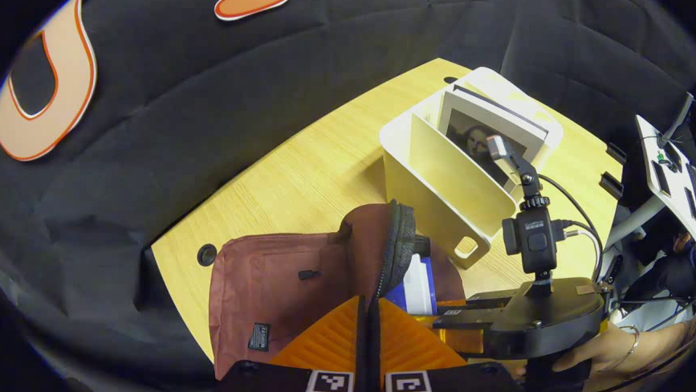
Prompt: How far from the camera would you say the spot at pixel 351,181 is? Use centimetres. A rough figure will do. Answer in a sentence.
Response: From the viewpoint of this photo, the spot at pixel 351,181 is 53 centimetres away.

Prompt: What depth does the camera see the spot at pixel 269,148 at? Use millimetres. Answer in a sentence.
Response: The spot at pixel 269,148 has a depth from the camera of 577 millimetres.

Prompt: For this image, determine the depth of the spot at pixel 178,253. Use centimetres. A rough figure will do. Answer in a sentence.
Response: Measured from the camera, the spot at pixel 178,253 is 49 centimetres away.

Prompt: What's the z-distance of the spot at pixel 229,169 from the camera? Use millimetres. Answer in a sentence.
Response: The estimated depth of the spot at pixel 229,169 from the camera is 527 millimetres.

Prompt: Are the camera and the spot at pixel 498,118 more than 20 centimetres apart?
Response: yes

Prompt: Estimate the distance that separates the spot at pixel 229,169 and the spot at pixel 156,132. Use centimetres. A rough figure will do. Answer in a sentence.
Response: The 3D distance between the spot at pixel 229,169 and the spot at pixel 156,132 comes to 22 centimetres.

